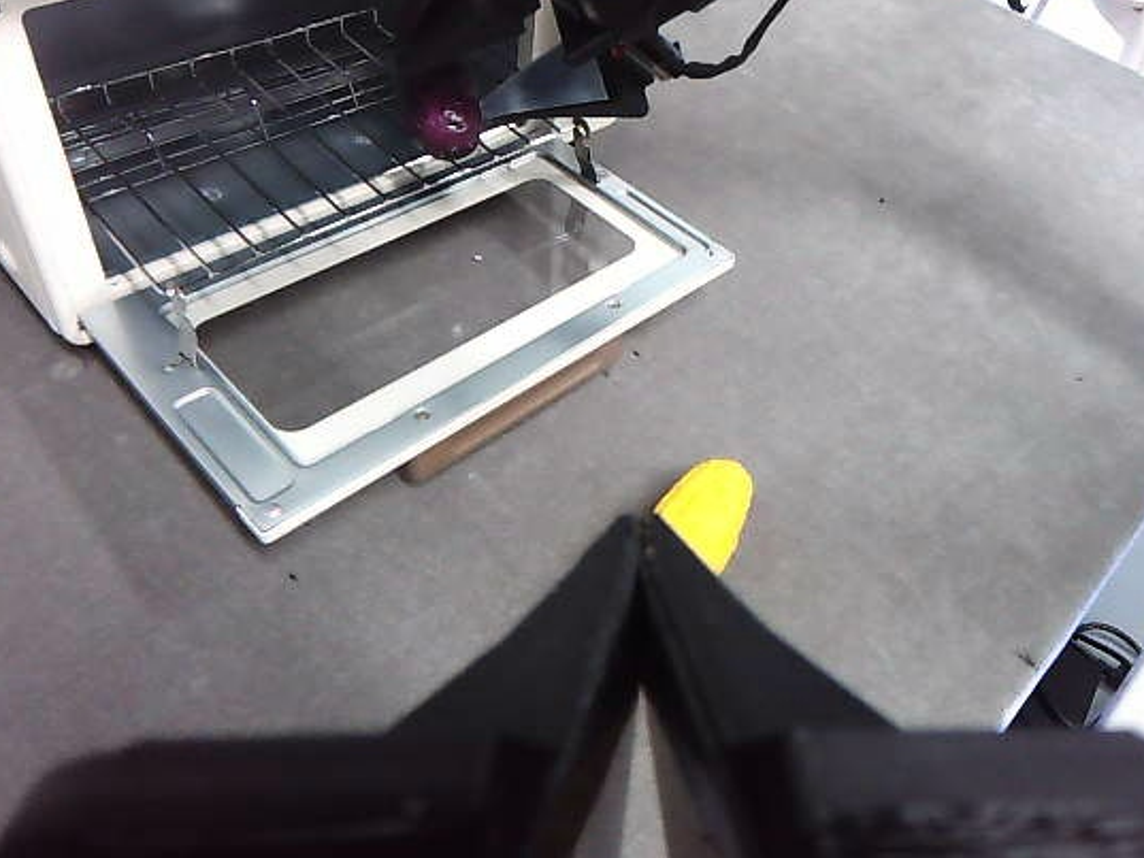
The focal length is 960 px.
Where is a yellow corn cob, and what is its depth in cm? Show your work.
Position in the image: (708, 503)
Endpoints: (684, 475), (743, 533)
Size in the image = √((743 - 684)² + (533 - 475)²) = 83 px
Physical size ≈ 3.7 cm
Depth = focal length · physical size / size in the image = 960 · 3.7 / 83 = 42.8 cm
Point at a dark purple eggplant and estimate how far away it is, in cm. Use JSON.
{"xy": [448, 111], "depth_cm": 50.9}
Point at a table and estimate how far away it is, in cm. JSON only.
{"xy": [944, 307], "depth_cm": 61.0}
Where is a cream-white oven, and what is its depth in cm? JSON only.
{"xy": [3, 116], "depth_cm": 37.0}
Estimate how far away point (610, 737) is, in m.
0.097
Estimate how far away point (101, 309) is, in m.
0.453
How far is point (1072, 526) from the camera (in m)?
0.502
